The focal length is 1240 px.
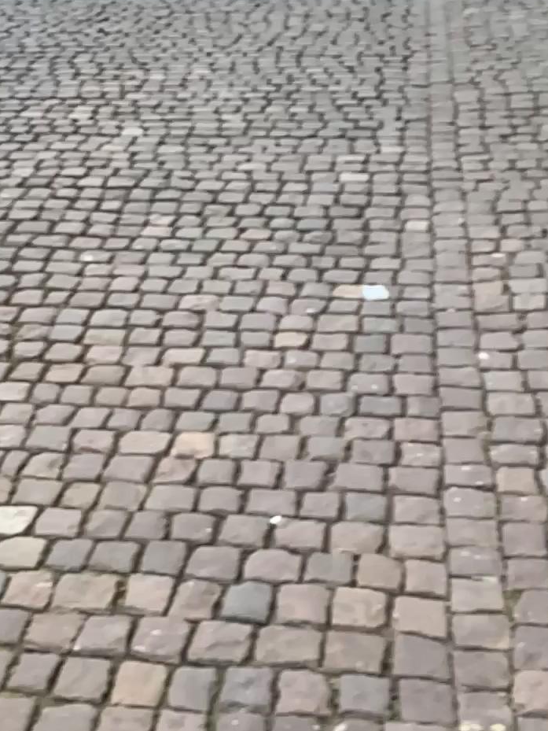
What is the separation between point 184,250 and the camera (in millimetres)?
3905

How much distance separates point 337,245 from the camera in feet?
12.8

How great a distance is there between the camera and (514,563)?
7.94 feet

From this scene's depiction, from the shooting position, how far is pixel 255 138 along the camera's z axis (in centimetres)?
484

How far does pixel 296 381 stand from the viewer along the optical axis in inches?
123

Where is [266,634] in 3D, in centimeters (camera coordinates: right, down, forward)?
(-1, 49, 224)

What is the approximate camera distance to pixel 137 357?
10.7 feet

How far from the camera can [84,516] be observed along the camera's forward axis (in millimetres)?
2600

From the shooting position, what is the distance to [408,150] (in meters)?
4.68

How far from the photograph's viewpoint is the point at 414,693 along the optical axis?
210 centimetres

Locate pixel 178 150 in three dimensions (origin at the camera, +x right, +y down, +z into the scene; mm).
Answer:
(-366, -819, 4751)

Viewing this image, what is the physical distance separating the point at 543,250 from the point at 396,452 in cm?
126

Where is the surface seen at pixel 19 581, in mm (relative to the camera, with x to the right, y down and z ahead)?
(-501, 424, 2406)
